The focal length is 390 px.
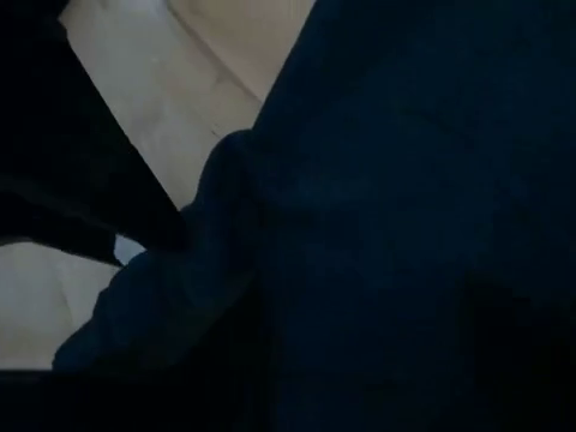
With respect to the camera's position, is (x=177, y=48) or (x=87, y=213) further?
(x=177, y=48)

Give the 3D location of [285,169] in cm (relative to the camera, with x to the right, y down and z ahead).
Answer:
(-0.1, -2.0, 16.6)

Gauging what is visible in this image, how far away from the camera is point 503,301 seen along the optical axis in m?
0.08

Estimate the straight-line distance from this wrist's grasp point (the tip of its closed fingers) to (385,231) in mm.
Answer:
38

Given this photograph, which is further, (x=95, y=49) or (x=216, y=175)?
(x=95, y=49)

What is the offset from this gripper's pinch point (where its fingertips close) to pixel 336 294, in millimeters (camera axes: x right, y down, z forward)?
(-2, 10, 32)

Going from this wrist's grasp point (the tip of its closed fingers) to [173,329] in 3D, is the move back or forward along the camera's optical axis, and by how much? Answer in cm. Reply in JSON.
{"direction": "back", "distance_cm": 3.6}

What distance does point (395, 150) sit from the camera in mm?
149

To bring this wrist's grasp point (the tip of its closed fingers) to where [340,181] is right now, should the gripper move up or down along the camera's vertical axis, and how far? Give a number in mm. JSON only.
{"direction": "up", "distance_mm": 33}

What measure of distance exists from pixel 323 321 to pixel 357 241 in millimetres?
31

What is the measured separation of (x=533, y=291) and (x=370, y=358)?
0.06m

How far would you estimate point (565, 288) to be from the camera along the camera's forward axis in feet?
0.36

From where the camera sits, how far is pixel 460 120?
142 millimetres

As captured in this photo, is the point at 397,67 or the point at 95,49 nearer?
the point at 397,67

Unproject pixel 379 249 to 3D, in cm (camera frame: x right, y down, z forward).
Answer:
(3.3, 1.2, 13.8)

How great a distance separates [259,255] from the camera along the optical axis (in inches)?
6.20

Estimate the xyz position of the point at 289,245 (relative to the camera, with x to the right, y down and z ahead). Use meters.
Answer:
(0.001, 0.012, 0.154)

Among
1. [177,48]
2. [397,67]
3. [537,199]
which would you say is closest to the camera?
[537,199]

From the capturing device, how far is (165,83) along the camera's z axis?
26.5 cm

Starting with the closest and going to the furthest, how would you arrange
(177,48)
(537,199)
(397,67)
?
(537,199) < (397,67) < (177,48)

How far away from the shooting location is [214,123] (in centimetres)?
22.6

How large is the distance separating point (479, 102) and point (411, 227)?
2.13 inches

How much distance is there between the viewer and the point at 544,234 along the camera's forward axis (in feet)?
0.38

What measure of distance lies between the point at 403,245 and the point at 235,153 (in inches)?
3.26

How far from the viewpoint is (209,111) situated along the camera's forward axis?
0.23 metres

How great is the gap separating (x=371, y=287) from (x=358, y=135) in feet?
0.21
